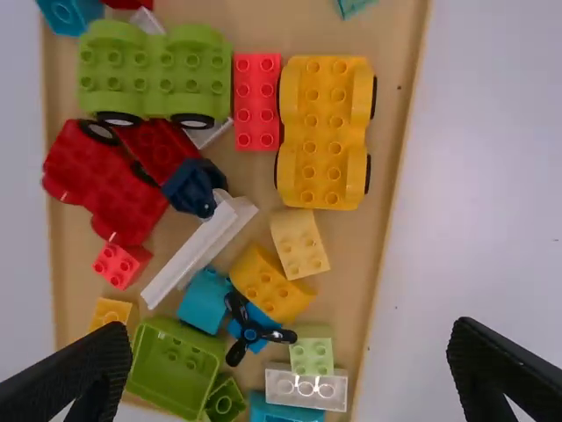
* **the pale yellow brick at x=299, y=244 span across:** 3 cm.
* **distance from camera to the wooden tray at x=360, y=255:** 25 cm.
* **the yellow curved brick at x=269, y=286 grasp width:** 3 cm.
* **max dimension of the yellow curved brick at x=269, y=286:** 6 cm.
